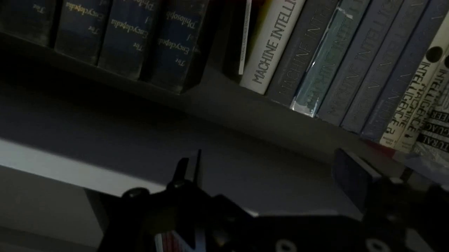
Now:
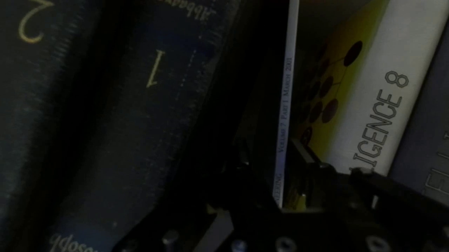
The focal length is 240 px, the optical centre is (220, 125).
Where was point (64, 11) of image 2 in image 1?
out of view
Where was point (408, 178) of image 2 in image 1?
[308, 10]
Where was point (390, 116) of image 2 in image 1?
out of view
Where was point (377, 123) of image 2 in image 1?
out of view
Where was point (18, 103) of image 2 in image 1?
out of view
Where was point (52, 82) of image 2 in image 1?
out of view
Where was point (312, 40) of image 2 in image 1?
out of view
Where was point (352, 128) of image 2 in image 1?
out of view
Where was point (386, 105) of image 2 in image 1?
out of view
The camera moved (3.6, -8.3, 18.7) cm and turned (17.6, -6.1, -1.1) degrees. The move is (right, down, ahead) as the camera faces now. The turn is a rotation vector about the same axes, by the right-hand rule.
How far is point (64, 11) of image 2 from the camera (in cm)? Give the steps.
In image 1: out of view, so can't triangulate
Depth ≈ 8.2 cm
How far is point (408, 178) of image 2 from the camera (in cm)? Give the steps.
In image 1: (308, 10)
Lens distortion: small
With the camera's turn undone = (308, 10) rotated by (-17.6, 6.1, 1.1) degrees = (330, 90)
Disparity in y = 90 − 178 = -88 px
Pixels from centre = 90 − 125 = -35 px
Depth = (focal length × move down − pixels from centre × move ahead) / disparity = (240 × (-8.3) − (-35) × 18.7) / (-88) = (-1992 − (-654.5)) / (-88) = -1337.5 / (-88) = 15.2 cm
